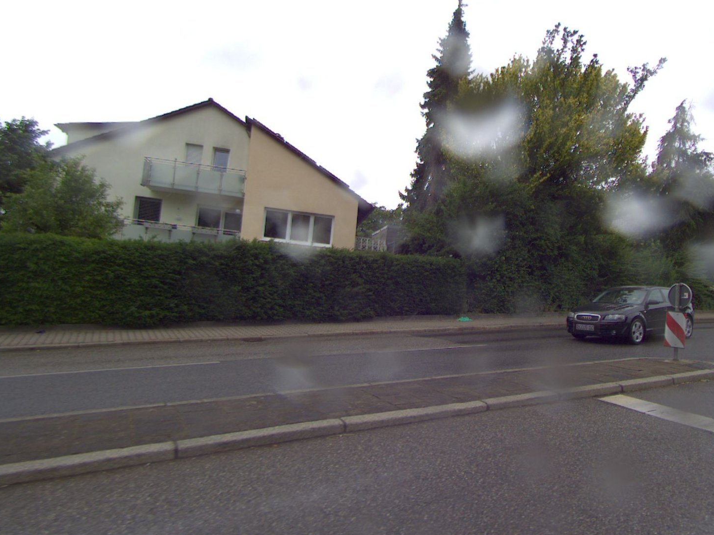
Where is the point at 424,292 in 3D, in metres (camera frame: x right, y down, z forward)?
(2.33, 0.81, 16.64)

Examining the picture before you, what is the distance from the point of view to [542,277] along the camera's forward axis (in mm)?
20904

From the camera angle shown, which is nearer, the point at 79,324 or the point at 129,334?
the point at 129,334

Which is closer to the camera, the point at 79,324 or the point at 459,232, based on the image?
the point at 79,324

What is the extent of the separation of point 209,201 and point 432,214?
11.9 meters

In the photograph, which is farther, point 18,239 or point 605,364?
point 18,239

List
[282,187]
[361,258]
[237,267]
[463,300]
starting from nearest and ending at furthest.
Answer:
1. [237,267]
2. [361,258]
3. [463,300]
4. [282,187]

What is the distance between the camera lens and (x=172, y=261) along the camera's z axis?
1311cm

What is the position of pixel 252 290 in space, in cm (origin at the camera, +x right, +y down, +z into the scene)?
(-291, 61, 1396)

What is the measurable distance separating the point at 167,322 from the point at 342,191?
479 inches

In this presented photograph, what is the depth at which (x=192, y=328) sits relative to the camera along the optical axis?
41.4ft

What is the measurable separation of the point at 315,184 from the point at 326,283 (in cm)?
937

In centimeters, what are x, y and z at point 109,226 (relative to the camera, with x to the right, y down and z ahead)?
(-740, -120, 1532)

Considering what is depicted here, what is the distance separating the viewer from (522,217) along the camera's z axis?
18904 millimetres

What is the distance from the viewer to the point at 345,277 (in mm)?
15251

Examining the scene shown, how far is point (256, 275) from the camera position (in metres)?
14.1

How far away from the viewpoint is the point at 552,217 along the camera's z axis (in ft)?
64.1

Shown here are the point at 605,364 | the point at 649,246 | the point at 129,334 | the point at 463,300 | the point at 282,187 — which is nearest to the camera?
the point at 605,364

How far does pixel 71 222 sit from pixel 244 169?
9759 millimetres

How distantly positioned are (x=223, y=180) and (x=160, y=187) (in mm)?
3321

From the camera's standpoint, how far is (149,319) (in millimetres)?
12924

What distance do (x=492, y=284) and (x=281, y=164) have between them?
447 inches

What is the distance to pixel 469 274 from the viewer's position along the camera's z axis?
18.1 metres
